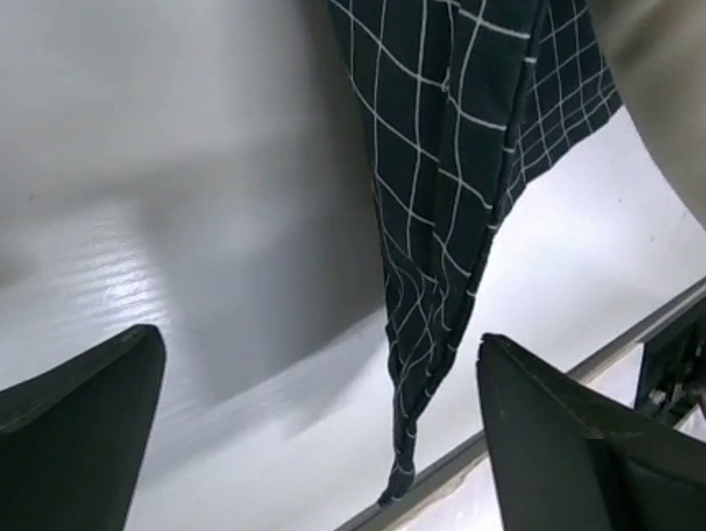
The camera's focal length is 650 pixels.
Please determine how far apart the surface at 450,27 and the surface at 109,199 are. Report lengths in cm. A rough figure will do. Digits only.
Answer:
10
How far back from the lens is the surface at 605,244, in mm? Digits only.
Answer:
374
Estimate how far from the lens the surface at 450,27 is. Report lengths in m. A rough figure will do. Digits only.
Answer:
0.13
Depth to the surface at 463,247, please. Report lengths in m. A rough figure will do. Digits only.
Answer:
0.14
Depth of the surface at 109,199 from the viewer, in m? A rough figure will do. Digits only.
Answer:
0.17
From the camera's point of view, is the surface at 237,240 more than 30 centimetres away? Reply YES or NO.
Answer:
NO
